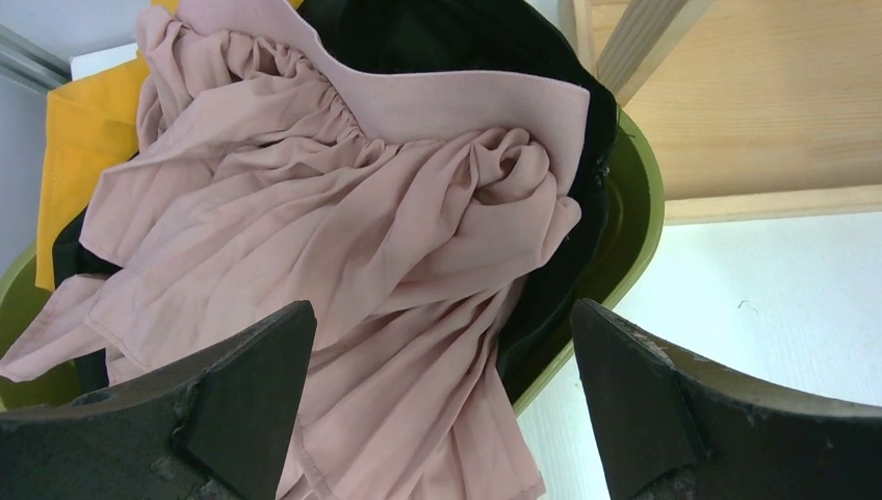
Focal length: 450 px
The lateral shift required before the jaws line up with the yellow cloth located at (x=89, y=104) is 198 millimetres left.
